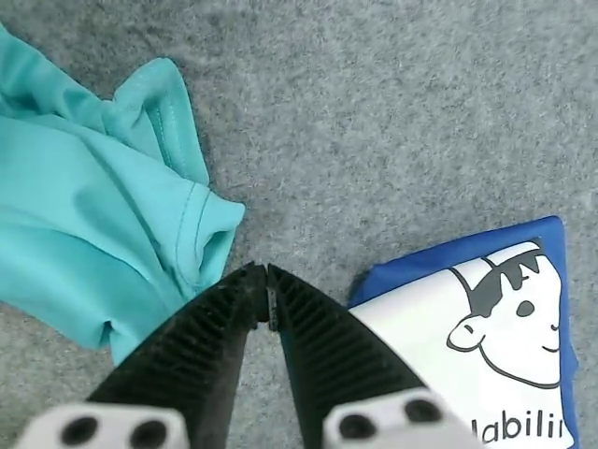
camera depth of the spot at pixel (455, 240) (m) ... 0.264
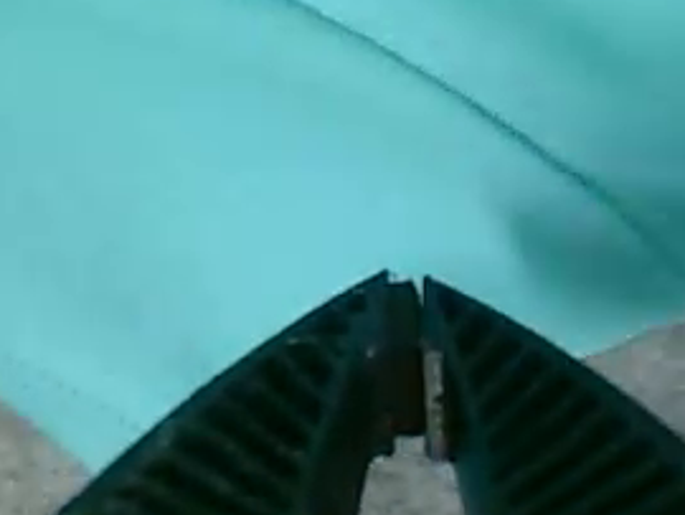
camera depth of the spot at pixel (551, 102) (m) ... 0.137
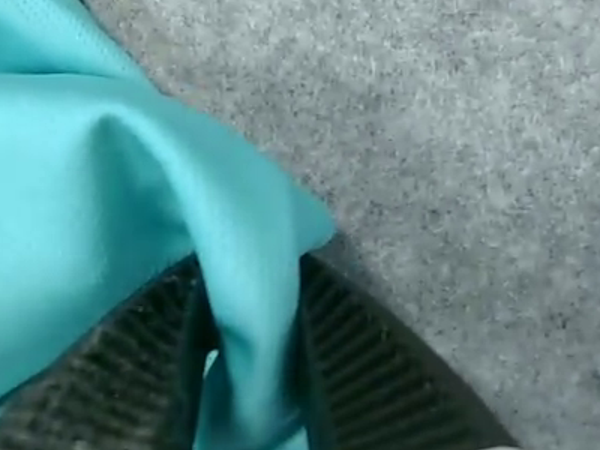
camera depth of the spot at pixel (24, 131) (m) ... 0.128
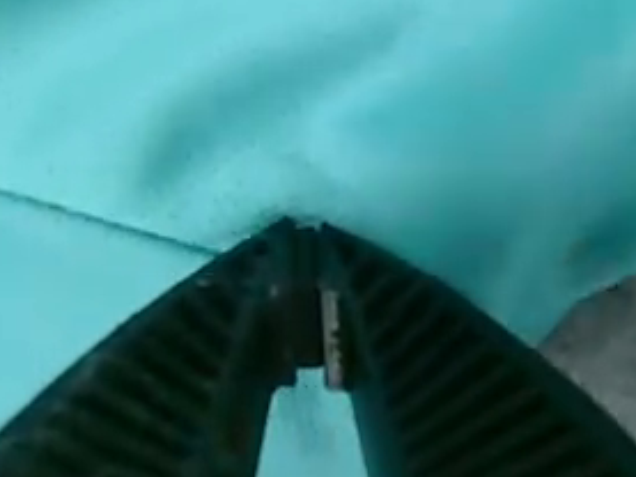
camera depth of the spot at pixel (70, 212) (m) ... 0.133
